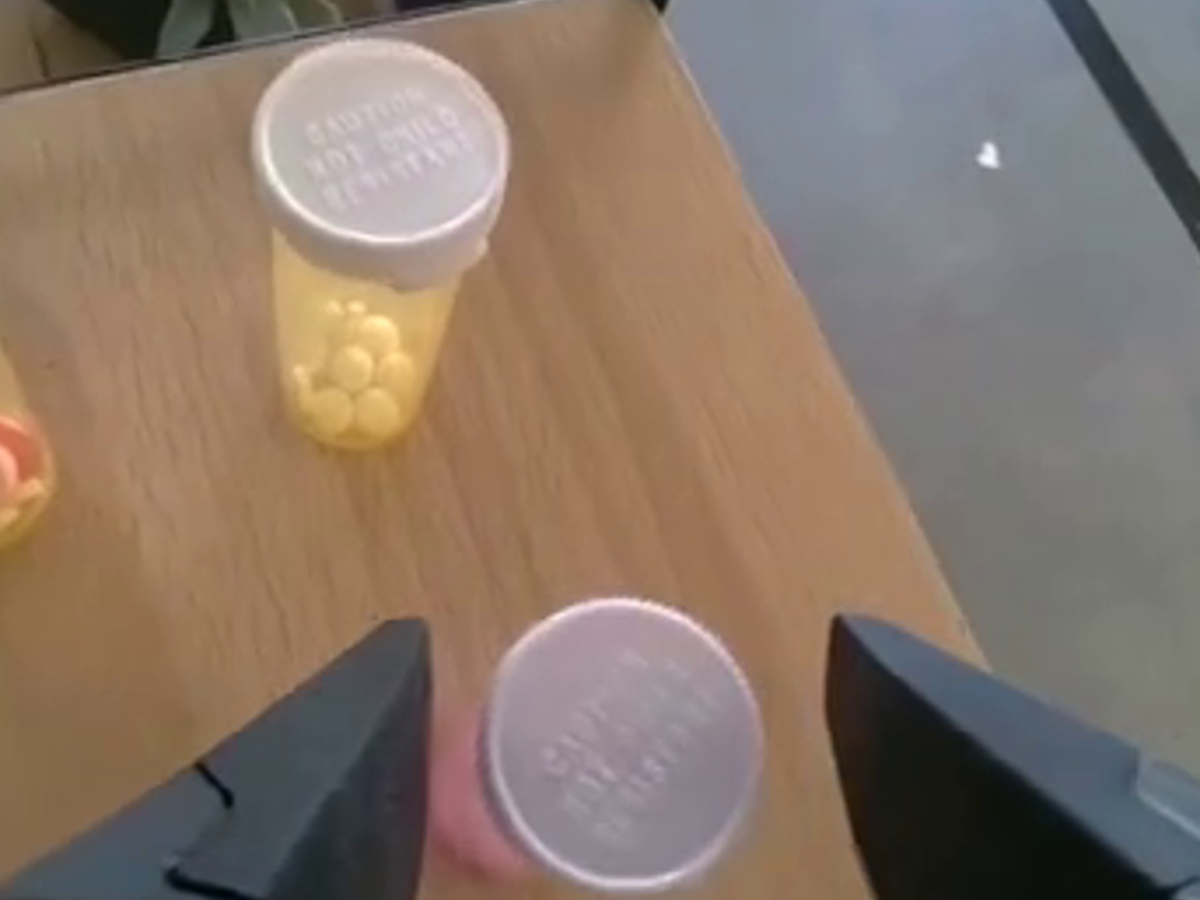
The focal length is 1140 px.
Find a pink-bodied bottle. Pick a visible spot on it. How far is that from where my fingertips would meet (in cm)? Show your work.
Where the fingertips would meet: at (650, 659), depth ≈ 10.9 cm
Pink-bodied bottle: at (603, 754), depth ≈ 10.1 cm
Ahead = object depth − fingertip depth = 10.1 − 10.9 = -0.8 cm
Right of the fingertips ≈ -0.5 cm
Down from the fingertips ≈ 0.7 cm
Straight-line distance = √(ahead² + right² + down²) = √((-0.8)² + (-0.5)² + 0.7²) = 1.2 cm
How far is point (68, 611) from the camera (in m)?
0.153
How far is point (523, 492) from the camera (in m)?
0.172
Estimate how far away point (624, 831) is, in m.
0.099
